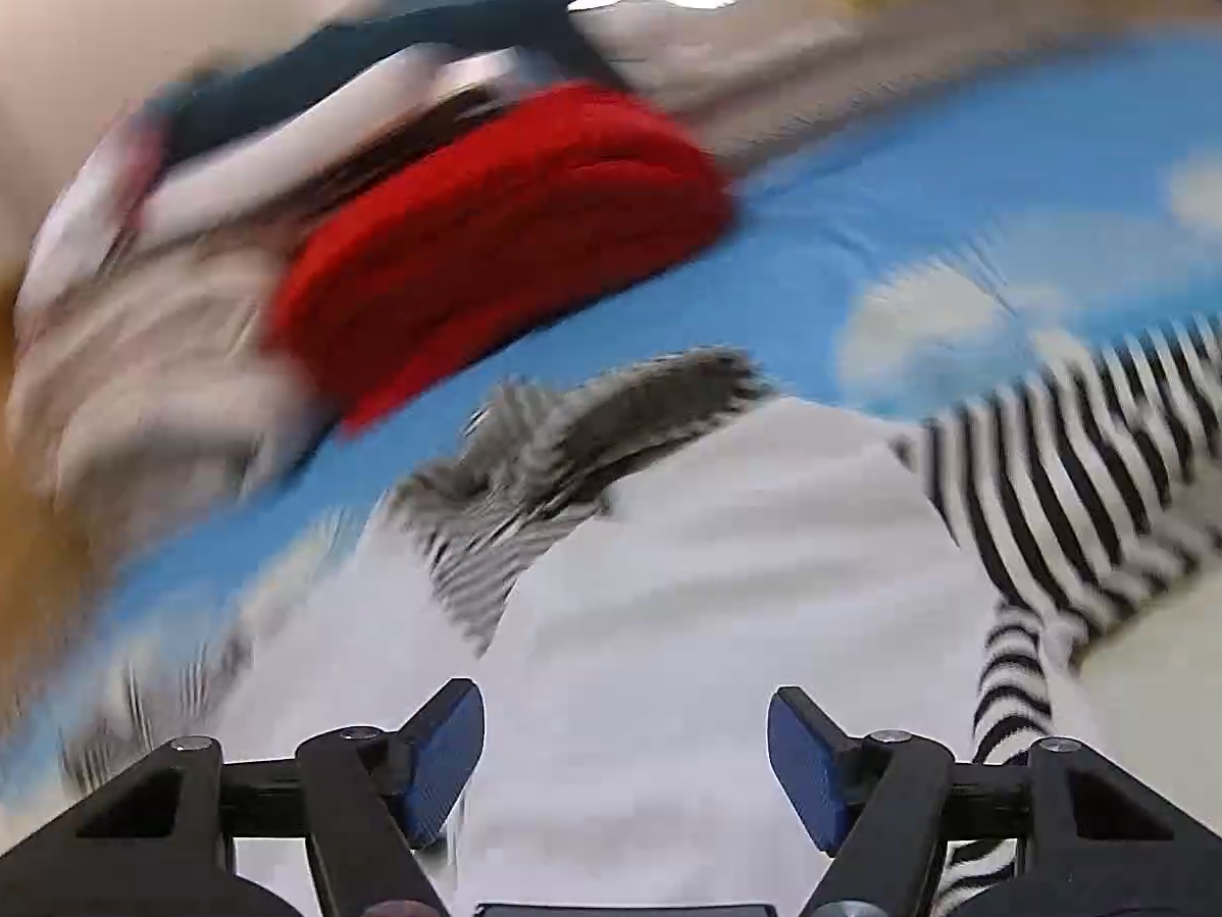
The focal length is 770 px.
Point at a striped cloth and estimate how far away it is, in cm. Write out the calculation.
Location: (540, 456)
Edges: (431, 572), (671, 356)
Size in pixels = sqrt((671 - 431)**2 + (572 - 356)**2) = 323 px
Physical size ~ 21.7 cm
Depth = focal length * physical size / size in pixels = 770 * 21.7 / 323 = 51.7 cm
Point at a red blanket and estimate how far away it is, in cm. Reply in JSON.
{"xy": [562, 202], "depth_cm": 79.9}
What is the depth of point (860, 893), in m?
0.061
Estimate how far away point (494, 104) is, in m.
0.868
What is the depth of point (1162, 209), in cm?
46.7
